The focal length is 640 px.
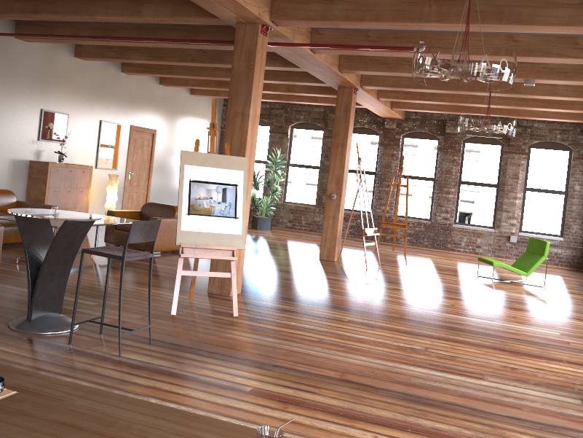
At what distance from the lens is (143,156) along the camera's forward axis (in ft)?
46.0

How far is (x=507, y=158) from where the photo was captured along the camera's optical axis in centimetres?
1504

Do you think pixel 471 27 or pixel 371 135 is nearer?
pixel 471 27

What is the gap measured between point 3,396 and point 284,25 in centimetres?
576

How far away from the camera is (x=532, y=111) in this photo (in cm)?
1303

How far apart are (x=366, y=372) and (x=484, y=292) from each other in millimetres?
5285

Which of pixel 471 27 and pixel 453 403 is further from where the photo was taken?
pixel 471 27

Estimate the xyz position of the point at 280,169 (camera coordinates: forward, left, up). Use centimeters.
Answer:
(1598, 27, 123)

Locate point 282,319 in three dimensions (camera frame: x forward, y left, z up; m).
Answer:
(6.47, 0.09, -0.99)

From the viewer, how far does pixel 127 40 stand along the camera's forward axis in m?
8.62

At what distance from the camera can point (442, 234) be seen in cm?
1556

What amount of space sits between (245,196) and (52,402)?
4382 mm

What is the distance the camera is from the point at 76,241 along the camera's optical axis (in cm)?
527

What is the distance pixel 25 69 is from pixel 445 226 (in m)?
9.90

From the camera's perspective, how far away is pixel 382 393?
4556mm

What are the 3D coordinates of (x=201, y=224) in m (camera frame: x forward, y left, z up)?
(6.36, 0.88, -0.06)

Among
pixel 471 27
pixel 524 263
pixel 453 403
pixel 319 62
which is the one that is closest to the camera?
pixel 453 403

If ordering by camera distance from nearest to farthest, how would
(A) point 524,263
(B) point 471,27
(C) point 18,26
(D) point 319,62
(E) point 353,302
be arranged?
(B) point 471,27 → (E) point 353,302 → (D) point 319,62 → (C) point 18,26 → (A) point 524,263

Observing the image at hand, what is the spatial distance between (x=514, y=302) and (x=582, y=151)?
683 centimetres

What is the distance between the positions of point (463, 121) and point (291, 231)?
8154 mm

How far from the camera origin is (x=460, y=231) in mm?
15435

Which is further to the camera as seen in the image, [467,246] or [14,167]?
[467,246]

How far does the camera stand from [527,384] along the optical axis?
5.17m
